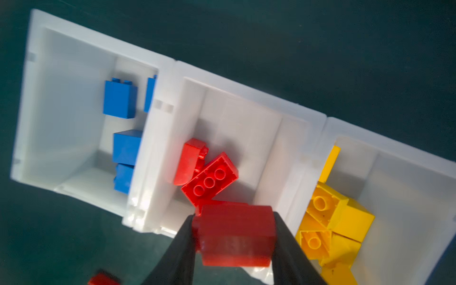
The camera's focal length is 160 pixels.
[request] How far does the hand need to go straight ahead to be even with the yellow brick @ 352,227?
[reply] 5.0cm.
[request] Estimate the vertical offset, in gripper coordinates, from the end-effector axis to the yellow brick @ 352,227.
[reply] 7.7cm down.
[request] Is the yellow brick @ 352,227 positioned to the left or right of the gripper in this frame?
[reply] Right.
